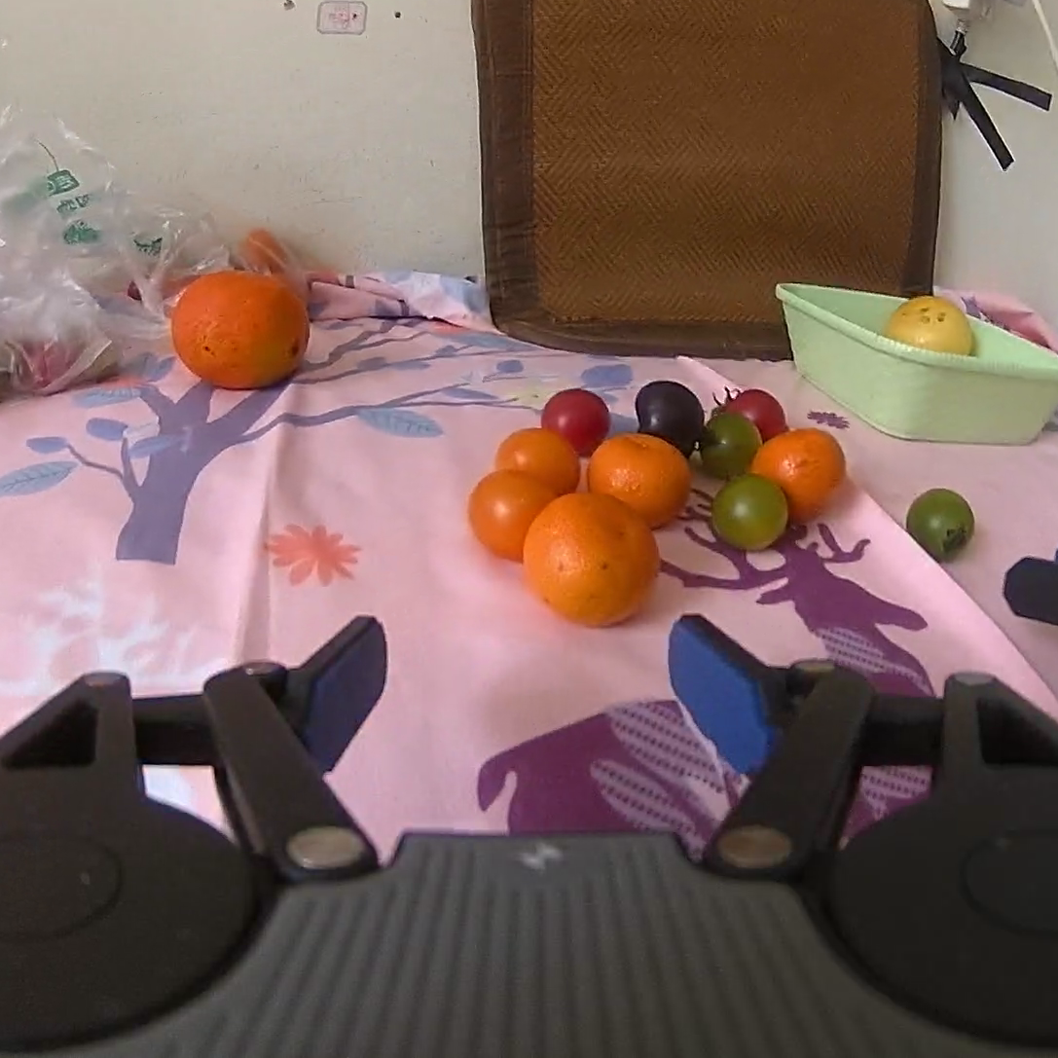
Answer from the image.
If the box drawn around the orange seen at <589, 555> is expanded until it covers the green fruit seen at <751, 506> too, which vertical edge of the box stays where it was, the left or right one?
left
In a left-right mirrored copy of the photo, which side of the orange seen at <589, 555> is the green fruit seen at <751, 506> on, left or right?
left
